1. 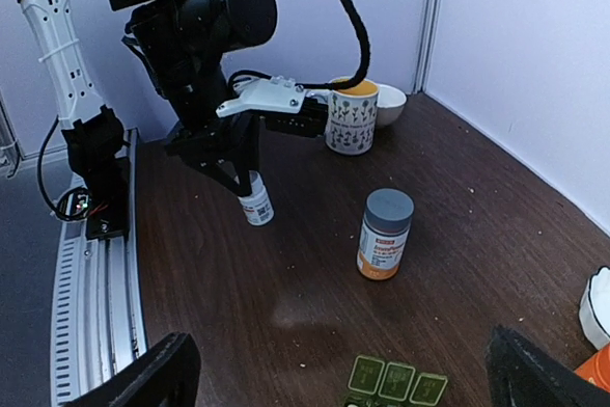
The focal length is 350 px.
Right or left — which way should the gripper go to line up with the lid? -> right
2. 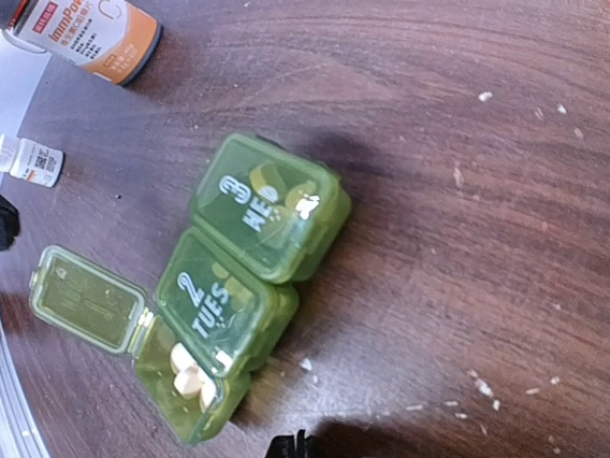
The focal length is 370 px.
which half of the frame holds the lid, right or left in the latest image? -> left
